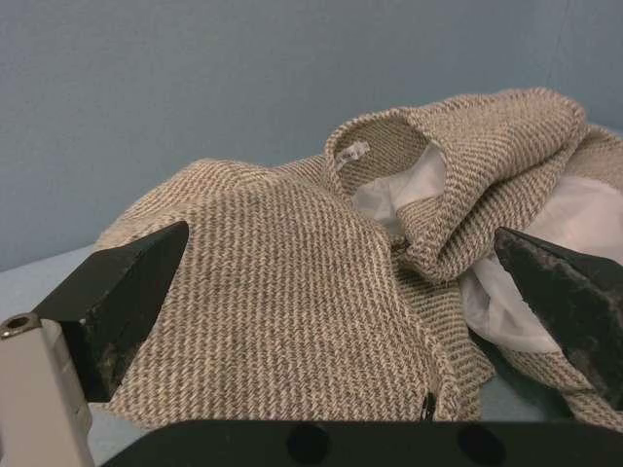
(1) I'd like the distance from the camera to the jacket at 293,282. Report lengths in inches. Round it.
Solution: 7
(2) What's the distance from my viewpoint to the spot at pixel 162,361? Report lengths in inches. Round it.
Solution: 6
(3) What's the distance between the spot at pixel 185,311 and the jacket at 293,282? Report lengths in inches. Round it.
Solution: 2
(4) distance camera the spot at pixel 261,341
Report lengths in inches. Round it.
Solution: 6
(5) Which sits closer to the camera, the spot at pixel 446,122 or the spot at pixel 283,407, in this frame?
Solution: spot at pixel 283,407
